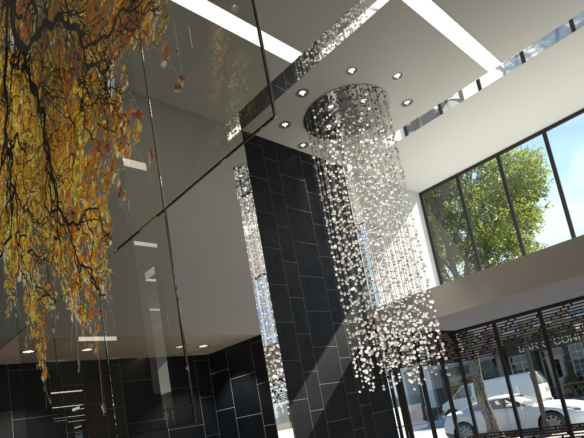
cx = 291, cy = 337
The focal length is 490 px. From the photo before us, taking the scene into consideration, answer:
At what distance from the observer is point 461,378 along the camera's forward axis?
33.1 feet

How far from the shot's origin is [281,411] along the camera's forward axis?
655cm

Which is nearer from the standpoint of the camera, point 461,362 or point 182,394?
point 182,394

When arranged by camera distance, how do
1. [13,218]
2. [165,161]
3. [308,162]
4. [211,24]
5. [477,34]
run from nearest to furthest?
[211,24] < [165,161] < [13,218] < [477,34] < [308,162]

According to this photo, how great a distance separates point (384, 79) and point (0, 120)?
5.70 meters

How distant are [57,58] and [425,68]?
6.14m

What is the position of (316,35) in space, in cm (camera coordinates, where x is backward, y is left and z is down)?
(-577, -28, -354)

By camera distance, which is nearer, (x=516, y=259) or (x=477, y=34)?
(x=477, y=34)

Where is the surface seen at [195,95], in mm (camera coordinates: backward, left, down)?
(-1195, 235, -587)

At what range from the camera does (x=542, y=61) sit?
6.99 meters

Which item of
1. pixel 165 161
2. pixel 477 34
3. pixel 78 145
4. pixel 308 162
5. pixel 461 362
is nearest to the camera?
pixel 165 161

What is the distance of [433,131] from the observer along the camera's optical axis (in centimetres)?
835

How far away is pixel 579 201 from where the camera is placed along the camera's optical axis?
28.1ft

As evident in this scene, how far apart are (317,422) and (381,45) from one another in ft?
16.3

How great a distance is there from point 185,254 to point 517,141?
692 cm

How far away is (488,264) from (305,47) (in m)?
5.70

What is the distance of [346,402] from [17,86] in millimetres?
6052

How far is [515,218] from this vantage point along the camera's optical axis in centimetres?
932

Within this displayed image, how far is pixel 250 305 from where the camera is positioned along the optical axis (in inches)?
261

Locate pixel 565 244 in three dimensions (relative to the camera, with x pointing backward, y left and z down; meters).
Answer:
(-6.61, -3.67, -1.24)

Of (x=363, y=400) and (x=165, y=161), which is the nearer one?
(x=165, y=161)

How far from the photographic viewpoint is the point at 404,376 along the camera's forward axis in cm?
869

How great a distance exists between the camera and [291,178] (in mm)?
7875
